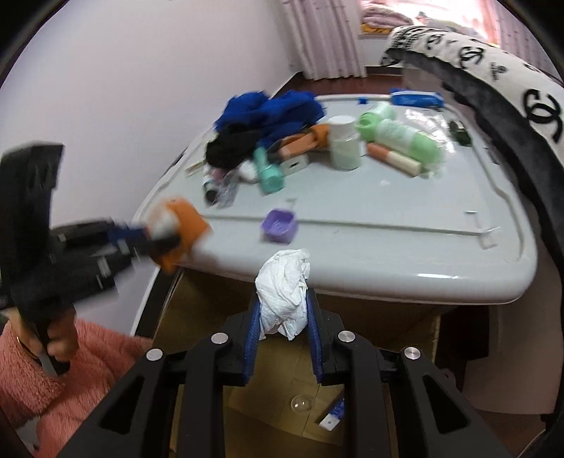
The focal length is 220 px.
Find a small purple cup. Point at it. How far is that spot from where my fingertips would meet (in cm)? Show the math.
Where the fingertips would meet: at (286, 304), depth ≈ 12.9 cm
Small purple cup: at (279, 226), depth ≈ 23.8 cm
Forward = object depth - fingertip depth = 23.8 - 12.9 = 10.9 cm
Right of the fingertips ≈ -0.7 cm
Down from the fingertips ≈ -5.8 cm
Distance = √(forward² + right² + down²) = √(10.9² + (-0.7)² + (-5.8)²) = 12.4 cm
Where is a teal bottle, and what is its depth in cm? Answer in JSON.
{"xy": [270, 173], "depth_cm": 27.0}
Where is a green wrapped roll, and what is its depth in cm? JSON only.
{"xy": [402, 137], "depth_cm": 22.9}
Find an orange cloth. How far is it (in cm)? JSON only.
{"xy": [183, 226], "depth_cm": 16.3}
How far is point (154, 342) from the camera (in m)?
0.264
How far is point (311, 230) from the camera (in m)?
0.236
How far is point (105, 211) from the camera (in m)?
0.461
